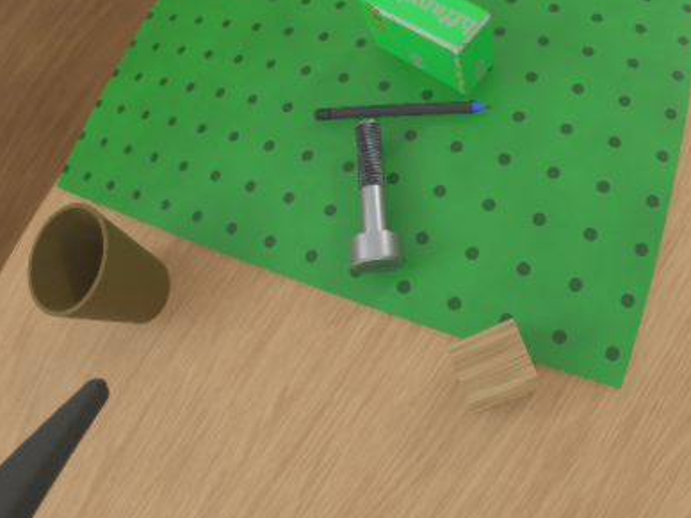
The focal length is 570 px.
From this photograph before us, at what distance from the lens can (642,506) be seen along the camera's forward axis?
0.821ft

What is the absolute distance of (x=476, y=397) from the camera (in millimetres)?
258

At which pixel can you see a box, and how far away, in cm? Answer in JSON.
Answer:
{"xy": [430, 27], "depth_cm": 30.1}

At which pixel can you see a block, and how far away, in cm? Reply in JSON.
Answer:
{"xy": [494, 367], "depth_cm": 25.9}

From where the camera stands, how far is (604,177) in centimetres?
30.1

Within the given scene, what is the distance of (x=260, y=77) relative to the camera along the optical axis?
394 mm

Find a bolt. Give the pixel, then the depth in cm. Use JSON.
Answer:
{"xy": [376, 235], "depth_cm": 30.1}

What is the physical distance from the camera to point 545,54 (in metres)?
0.333

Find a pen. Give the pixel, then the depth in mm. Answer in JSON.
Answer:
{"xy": [399, 109], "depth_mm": 344}

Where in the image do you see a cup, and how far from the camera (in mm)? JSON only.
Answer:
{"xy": [77, 264], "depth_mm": 349}

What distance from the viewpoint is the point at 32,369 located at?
15.50 inches

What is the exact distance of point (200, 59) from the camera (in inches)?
16.48
